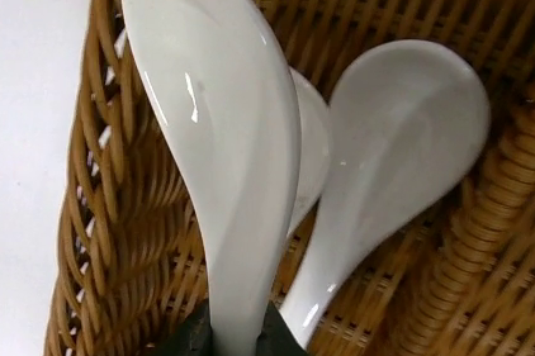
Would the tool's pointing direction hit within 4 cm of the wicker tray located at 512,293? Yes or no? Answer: No
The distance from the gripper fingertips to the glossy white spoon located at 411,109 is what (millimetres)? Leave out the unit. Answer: 76
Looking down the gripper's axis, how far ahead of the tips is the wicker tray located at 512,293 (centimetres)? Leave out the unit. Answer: 1.1
